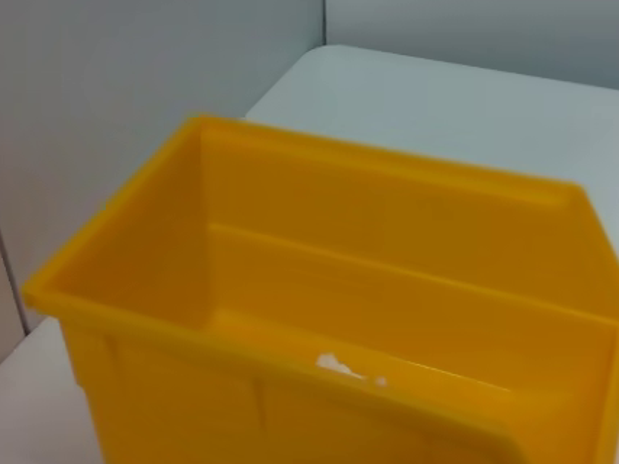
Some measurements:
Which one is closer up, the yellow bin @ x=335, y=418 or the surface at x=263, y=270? yellow bin @ x=335, y=418
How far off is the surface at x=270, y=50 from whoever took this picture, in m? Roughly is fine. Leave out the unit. 0.68
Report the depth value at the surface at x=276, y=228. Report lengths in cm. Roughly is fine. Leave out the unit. 43
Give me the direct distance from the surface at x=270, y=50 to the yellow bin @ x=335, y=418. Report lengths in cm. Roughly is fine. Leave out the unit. 43
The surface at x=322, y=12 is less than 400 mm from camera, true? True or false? False.
